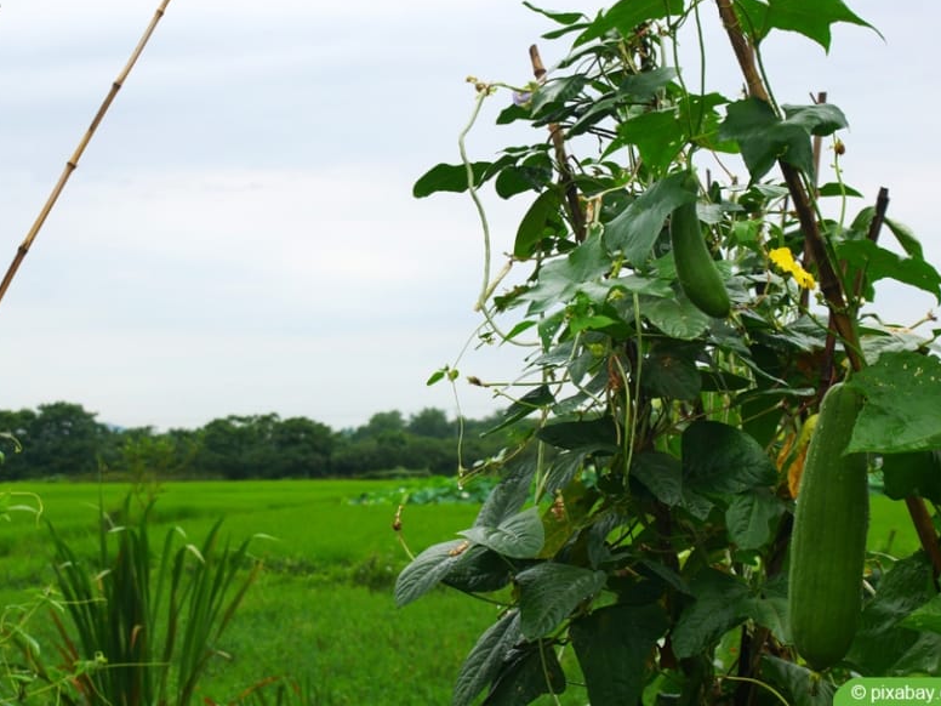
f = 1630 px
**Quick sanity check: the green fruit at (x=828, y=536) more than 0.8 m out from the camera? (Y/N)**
Y

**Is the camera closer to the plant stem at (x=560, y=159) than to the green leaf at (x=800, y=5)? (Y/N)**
N

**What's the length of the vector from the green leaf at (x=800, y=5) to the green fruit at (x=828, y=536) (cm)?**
Roughly 62.2 cm

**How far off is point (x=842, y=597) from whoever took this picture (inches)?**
Roughly 67.4 in

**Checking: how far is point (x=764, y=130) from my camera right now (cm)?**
Roughly 179.4 cm

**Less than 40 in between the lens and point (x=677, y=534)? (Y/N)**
N

